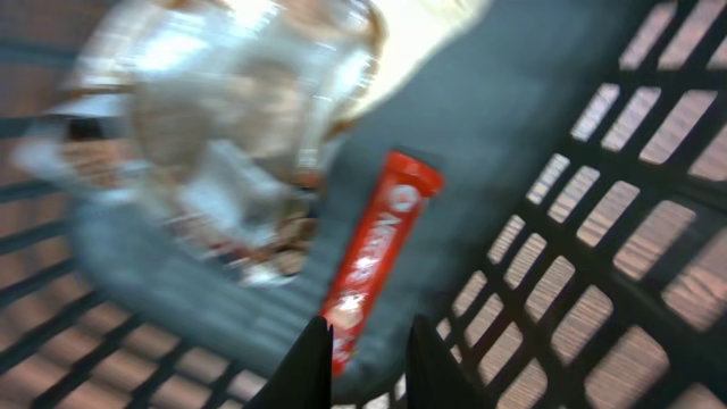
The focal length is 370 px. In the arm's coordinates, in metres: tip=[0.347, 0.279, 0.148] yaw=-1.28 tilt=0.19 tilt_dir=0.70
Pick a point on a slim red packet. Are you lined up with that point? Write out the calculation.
Slim red packet: pixel (410, 182)
Spot straight below the gripper: (379, 206)
Error right in the picture ~ 0.017 m
Error up in the picture ~ 0.015 m
Picture right, in the arm's axes = (cos(yaw), sin(yaw)) = (cos(-1.28), sin(-1.28)) = (0.287, -0.958)
Picture up, in the arm's axes = (-sin(yaw), cos(yaw)) = (0.958, 0.287)
Move = error right * picture right + error up * picture up = 0.017 * (0.287, -0.958) + 0.015 * (0.958, 0.287) = (0.019, -0.012) m
Goal = tip + move = (0.347, 0.279) + (0.019, -0.012) = (0.366, 0.267) m
Distance to move = sqrt(0.019**2 + (-0.012)**2) = 0.022 m
Lined up (within 0.02 m)? 0.022 >= 0.02, so no
